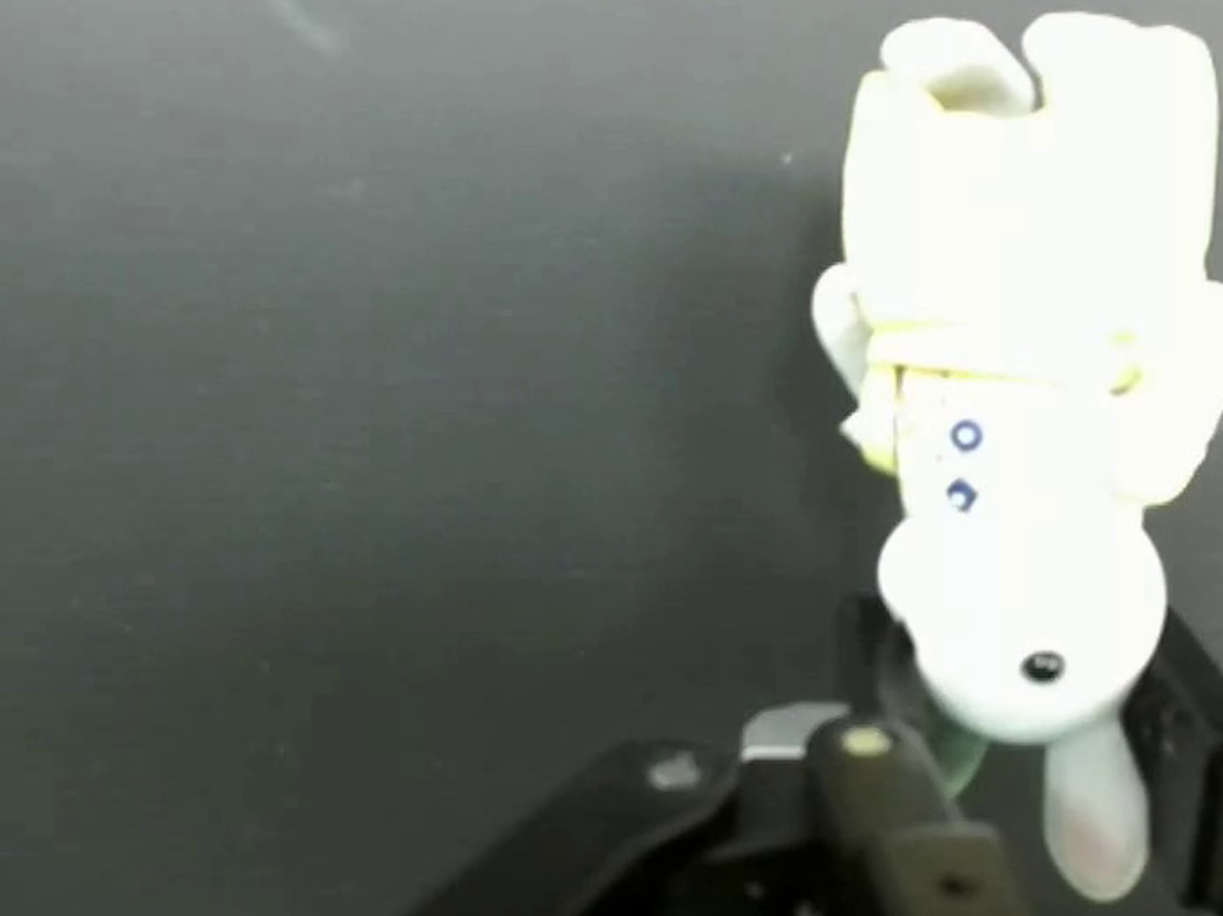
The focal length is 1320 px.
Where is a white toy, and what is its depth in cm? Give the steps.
Location: (1030, 323)
Endpoints: (953, 720), (1089, 14)
Size in pixels = sqrt((1089 - 953)^2 + (720 - 14)^2) = 719 px
Actual size: about 8.0 cm
Depth = focal length * actual size / size in pixels = 1320 * 8.0 / 719 = 14.7 cm
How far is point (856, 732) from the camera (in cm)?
12.8
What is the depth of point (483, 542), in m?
0.201
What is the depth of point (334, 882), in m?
0.213
